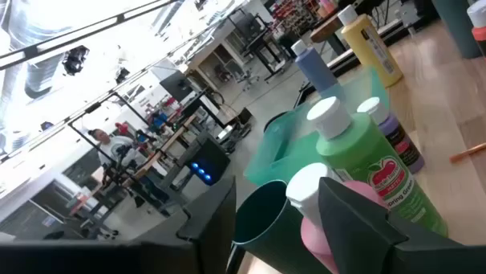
Looking at the pink bottle @ (303, 184), would the dark cup @ (268, 232) have to come closer to the camera or go farther from it to end up there?
Answer: closer
Taking the green bottle @ (355, 149) as the fixed target, in which direction, right or left, must the dark cup @ (268, 232) travel within the frame?
Answer: right
Does a 40 mm forward stroke of the gripper carry the fingertips past the green bottle @ (355, 149)? Reply YES or NO.
Answer: NO
The direction from the dark cup @ (268, 232) to the green bottle @ (355, 149) in the image: down or up?
Answer: up
If you start at the dark cup @ (268, 232) and move toward the pink bottle @ (303, 184) in the picture, do you go down or up?
Answer: up
Which way — right or left — should the gripper move to line up with the pink bottle @ (303, 184)?
Answer: right
